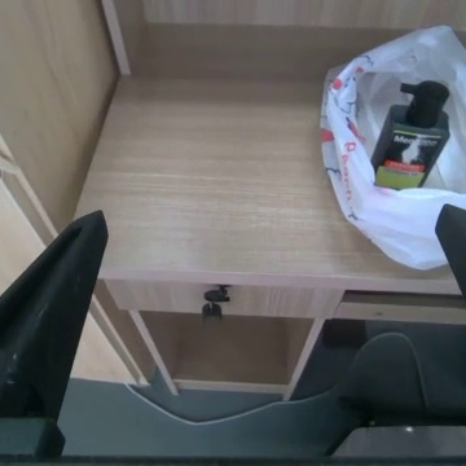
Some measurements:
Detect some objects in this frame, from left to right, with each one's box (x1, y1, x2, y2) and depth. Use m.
- wooden cabinet: [131, 311, 324, 399]; 1.005 m
- black pump bottle: [372, 80, 449, 189]; 0.437 m

